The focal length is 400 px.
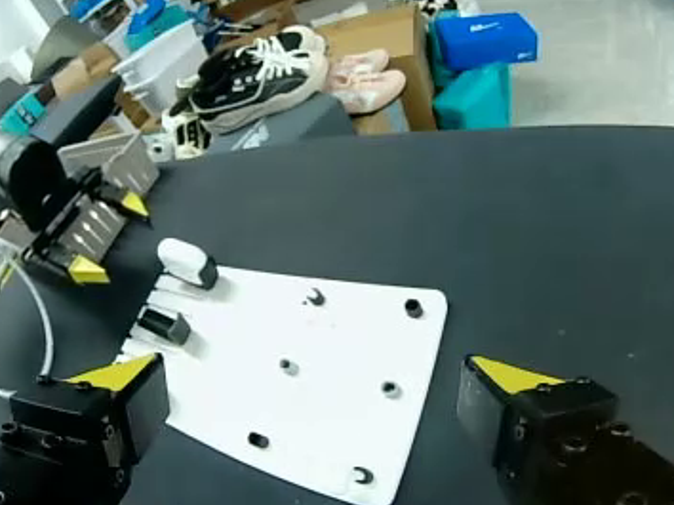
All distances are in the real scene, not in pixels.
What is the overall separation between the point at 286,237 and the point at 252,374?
0.468 ft

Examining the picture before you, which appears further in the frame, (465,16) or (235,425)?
(465,16)

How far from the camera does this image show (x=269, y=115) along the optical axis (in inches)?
31.18

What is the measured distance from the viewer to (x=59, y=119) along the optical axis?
1304 mm

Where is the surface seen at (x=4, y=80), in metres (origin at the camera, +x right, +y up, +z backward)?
(-3.653, 1.795, -2.984)

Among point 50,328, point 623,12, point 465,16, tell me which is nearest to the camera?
point 50,328

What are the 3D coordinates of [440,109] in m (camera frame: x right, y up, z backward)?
(0.320, 0.427, -1.135)

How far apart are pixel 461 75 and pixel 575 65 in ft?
2.637

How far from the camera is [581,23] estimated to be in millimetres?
1638

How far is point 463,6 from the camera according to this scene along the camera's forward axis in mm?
1368

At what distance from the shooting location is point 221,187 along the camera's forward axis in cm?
48.5

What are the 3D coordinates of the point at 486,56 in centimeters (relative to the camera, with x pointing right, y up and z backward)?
(49.4, 62.1, -112.4)

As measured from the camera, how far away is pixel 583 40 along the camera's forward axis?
1554 mm

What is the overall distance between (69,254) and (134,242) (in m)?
0.156

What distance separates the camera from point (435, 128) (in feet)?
3.920

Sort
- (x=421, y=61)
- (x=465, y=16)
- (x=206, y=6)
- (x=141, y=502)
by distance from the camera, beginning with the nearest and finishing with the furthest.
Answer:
1. (x=141, y=502)
2. (x=421, y=61)
3. (x=465, y=16)
4. (x=206, y=6)

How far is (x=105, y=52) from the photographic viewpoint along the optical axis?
195.9 cm

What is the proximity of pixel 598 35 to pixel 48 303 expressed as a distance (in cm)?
240.8

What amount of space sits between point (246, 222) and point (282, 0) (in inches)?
102.84

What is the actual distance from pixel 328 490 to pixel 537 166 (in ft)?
1.016

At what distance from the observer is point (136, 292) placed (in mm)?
425

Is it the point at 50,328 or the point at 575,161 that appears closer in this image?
the point at 575,161

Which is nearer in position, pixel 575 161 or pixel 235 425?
pixel 235 425
